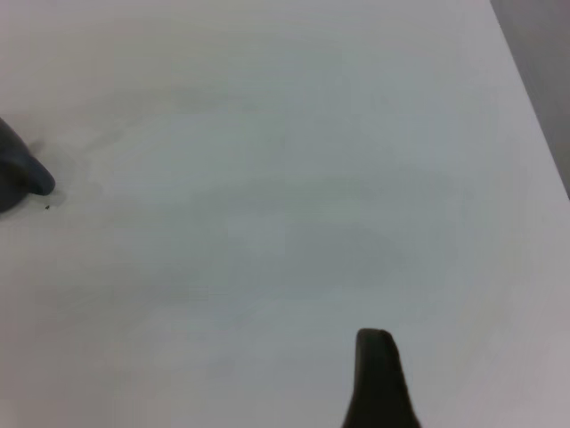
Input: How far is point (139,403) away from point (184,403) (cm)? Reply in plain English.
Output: Point (139,403) and point (184,403) sit about 3.7 centimetres from each other.
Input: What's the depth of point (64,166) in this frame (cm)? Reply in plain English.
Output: The range from the camera to point (64,166) is 56.8 centimetres.
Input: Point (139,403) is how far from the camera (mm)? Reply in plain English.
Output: Point (139,403) sits 453 millimetres from the camera.
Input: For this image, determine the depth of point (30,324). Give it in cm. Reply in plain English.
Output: From the viewpoint of this photo, point (30,324) is 48.5 centimetres away.
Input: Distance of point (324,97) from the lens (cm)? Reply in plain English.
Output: The camera sees point (324,97) at a depth of 62.1 centimetres.
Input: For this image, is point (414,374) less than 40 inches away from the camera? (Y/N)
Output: Y
